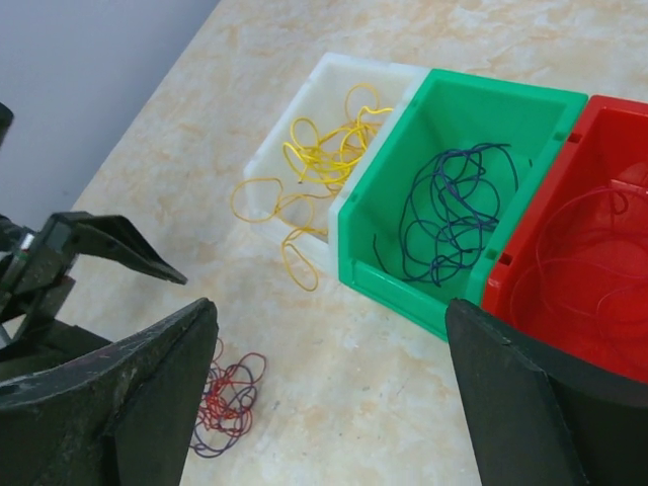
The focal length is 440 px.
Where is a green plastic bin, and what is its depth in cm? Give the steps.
Position in the image: (469, 110)
Opposite edges: (384, 304), (503, 81)
Size in the image = sqrt((503 - 384)^2 + (304 - 81)^2) = 253 px
Actual size: about 18.3 cm
Distance from the camera = focal length * actual size / size in the image = 440 * 18.3 / 253 = 31.8 cm
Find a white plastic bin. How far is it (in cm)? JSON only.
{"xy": [340, 71], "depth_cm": 40.9}
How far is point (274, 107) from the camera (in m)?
0.547
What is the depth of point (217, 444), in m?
0.386
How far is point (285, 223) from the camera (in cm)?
39.0
